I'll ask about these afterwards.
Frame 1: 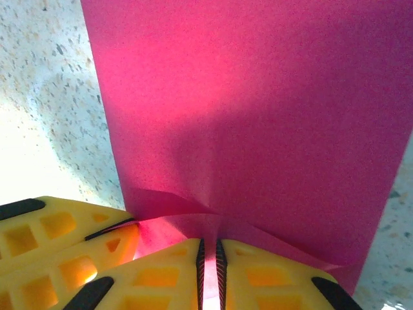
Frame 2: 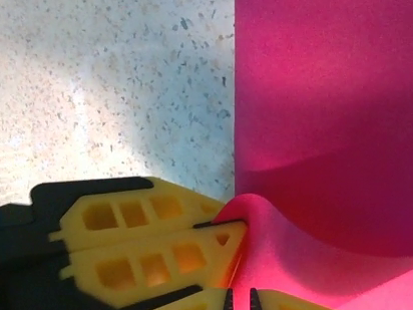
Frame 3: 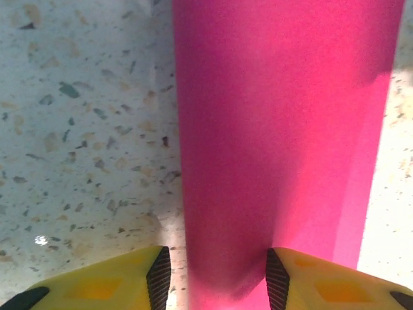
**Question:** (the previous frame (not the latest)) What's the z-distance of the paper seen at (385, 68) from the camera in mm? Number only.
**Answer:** 96

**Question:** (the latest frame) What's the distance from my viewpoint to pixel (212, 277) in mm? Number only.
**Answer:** 100

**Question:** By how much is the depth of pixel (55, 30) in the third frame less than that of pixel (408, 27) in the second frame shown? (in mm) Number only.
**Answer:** 22

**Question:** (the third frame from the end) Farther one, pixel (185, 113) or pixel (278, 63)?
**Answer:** pixel (185, 113)

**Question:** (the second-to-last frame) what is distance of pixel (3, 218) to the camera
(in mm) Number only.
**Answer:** 112

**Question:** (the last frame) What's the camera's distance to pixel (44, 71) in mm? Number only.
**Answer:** 70

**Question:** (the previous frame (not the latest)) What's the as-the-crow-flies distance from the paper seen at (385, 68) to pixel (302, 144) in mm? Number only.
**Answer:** 35

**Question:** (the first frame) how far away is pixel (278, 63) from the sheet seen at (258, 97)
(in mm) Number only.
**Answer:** 9

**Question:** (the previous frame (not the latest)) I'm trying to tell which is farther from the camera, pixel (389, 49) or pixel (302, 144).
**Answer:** pixel (302, 144)

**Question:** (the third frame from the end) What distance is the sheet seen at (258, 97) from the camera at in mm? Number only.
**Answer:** 64

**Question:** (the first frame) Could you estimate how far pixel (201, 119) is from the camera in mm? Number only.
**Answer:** 76

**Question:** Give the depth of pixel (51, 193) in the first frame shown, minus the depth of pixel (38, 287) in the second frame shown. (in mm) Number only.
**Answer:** 78

